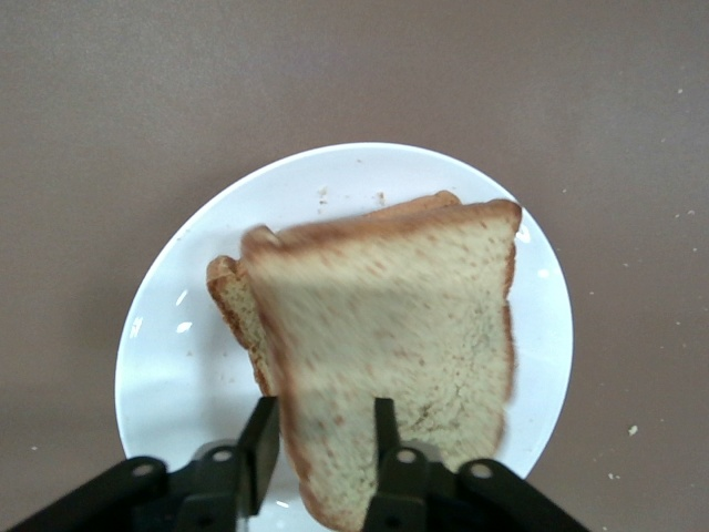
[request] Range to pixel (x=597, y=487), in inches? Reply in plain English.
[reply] The range from the camera to pixel (x=597, y=487) is 11.9 in.
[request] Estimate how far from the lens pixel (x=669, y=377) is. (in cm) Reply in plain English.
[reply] The estimated depth of pixel (x=669, y=377) from the camera is 29.9 cm.
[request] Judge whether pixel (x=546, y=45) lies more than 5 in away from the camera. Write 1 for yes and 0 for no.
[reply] 1
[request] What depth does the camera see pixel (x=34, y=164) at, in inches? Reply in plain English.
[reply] The depth of pixel (x=34, y=164) is 7.3 in.
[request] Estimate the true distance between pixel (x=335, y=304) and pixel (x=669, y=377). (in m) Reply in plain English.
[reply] Measured in 3D, the distance from pixel (x=335, y=304) to pixel (x=669, y=377) is 0.271 m.
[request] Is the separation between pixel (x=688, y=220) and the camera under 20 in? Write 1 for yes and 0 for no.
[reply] 1
